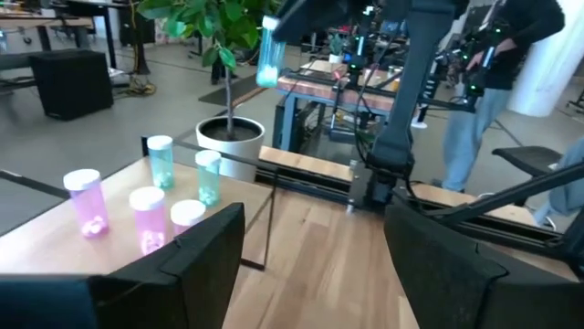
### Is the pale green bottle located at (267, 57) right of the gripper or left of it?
Left

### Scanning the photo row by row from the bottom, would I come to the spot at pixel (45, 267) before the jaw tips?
Yes

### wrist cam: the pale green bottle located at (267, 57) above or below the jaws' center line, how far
Up 5.8cm

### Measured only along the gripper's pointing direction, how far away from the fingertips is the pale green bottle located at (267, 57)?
23.9cm

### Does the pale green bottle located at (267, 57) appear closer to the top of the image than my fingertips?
Yes

